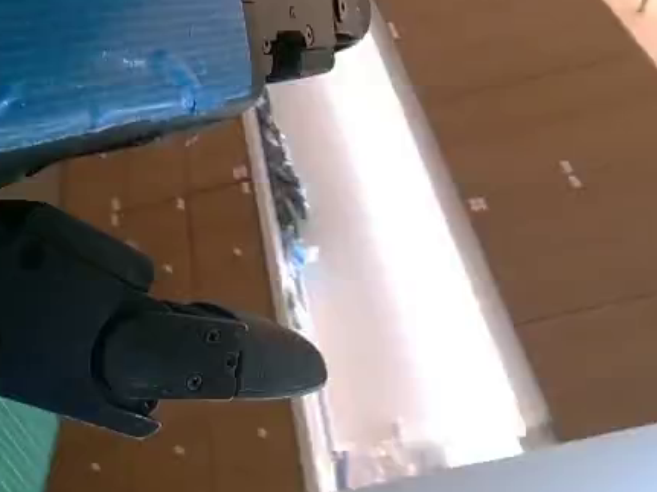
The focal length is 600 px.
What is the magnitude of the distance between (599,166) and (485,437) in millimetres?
1010

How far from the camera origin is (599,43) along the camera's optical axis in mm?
2472

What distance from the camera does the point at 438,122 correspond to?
7.779 feet

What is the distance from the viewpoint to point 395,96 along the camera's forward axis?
2.698m

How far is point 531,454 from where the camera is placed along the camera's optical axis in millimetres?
993

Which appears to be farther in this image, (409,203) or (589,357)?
(409,203)

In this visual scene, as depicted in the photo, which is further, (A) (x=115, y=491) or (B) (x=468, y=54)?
(B) (x=468, y=54)

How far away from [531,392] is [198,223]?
4.077 feet

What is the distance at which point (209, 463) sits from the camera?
1736mm

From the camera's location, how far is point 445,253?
7.777ft

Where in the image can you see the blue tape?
[41, 5]

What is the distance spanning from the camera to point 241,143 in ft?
7.763

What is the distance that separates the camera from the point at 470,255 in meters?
2.122

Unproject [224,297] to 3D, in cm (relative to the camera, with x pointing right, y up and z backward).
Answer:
(-35.5, -17.6, -201.9)

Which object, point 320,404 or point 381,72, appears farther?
point 381,72

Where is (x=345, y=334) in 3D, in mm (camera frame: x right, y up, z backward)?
(58, -329, -2258)

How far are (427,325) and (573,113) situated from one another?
0.957m

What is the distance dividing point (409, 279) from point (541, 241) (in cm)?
51.9
